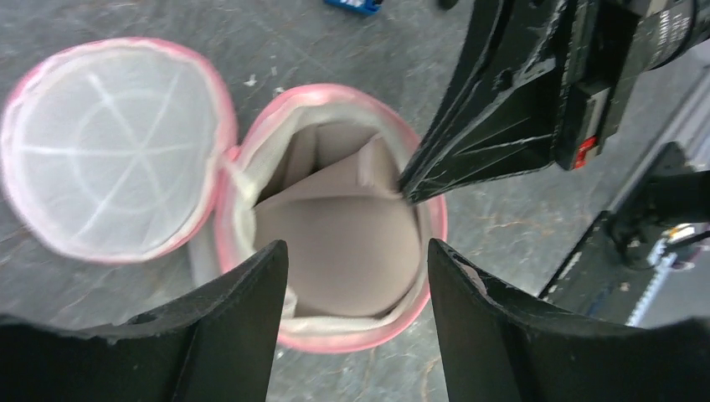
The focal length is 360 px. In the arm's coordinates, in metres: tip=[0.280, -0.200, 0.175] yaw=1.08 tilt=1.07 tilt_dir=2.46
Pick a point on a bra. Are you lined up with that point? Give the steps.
Bra: at (336, 251)
Going straight down, the gripper lands at: (314, 250)
Offset right in the picture: about 0.014 m
Offset up in the picture: about -0.001 m
Picture right, in the arm's axes = (cos(yaw), sin(yaw)) = (cos(1.08), sin(1.08)) = (0.471, 0.882)
Picture up, in the arm's axes = (-sin(yaw), cos(yaw)) = (-0.882, 0.471)
Move = offset right * picture right + offset up * picture up = 0.014 * (0.471, 0.882) + (-0.001) * (-0.882, 0.471) = (0.007, 0.012) m
New position = tip + move = (0.280, -0.200) + (0.007, 0.012) = (0.287, -0.188) m
Distance to move = sqrt(0.007^2 + 0.012^2) = 0.014 m
Lined up (within 0.02 m)? 0.014 < 0.02, so yes
